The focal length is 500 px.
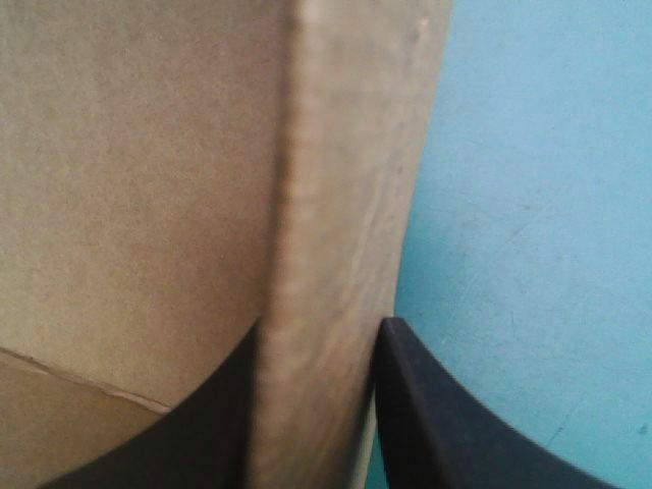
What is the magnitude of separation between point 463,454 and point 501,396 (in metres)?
0.197

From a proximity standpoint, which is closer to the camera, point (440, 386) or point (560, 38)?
point (440, 386)

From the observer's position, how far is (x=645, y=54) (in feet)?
0.750

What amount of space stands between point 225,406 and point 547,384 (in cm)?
20.9

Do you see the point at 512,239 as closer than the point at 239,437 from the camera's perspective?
No

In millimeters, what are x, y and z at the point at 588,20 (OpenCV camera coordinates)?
(120, -91, 231)

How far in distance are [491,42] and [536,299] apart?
12.3cm

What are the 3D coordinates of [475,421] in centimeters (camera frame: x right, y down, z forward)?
(2.3, 3.1, 7.7)

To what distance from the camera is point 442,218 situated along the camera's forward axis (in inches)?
9.59

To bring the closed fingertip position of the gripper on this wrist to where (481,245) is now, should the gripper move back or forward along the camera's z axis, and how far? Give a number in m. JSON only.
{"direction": "forward", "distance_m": 0.120}

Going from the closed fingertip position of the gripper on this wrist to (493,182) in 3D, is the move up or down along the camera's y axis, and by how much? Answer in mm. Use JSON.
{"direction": "up", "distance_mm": 50}

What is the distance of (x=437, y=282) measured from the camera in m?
0.246

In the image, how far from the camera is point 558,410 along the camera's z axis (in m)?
0.243

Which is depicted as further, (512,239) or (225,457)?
(512,239)

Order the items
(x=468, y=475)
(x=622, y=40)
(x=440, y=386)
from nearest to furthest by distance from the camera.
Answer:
(x=468, y=475)
(x=440, y=386)
(x=622, y=40)

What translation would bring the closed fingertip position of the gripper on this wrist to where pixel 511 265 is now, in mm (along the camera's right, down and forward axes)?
(88, -11, 119)

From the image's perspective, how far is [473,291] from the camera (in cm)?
24.4

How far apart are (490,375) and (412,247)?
7.2cm

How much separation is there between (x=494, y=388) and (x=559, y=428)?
0.036 m

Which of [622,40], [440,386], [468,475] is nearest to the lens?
[468,475]

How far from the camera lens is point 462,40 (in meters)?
0.237

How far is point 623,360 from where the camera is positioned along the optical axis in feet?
0.779

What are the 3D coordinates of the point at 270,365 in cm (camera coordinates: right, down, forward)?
(-1.1, 2.8, 9.7)

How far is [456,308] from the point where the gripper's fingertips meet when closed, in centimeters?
13.9

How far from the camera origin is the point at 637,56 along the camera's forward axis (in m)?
0.229

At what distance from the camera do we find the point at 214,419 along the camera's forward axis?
0.076 meters

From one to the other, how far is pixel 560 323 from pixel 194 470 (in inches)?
8.67
